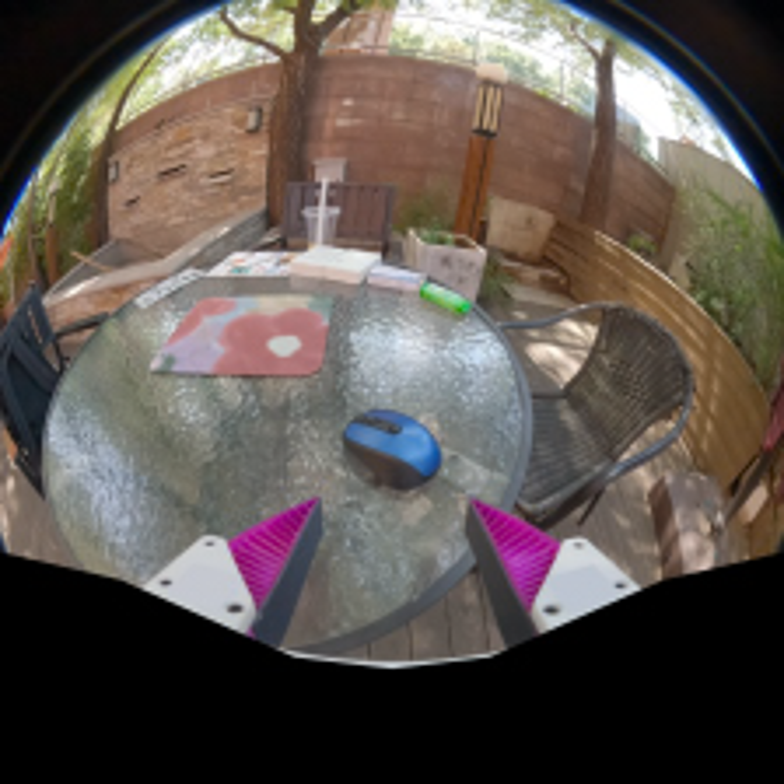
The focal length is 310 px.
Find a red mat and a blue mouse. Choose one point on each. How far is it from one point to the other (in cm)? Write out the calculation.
Red mat: pixel (243, 337), depth: about 38.9 cm
Blue mouse: pixel (393, 446), depth: about 25.5 cm
Difference in the image plane: about 24.2 cm
Depth difference = 38.9 - 25.5 = 13.4 cm
Straight-line distance = sqrt(difference in the image plane^2 + depth difference^2) = sqrt(24.2^2 + 13.4^2) = 27.7 cm
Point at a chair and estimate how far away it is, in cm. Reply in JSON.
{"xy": [624, 379], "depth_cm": 71.6}
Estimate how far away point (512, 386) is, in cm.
37.8
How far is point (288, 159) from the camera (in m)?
2.215
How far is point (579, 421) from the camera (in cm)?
84.7
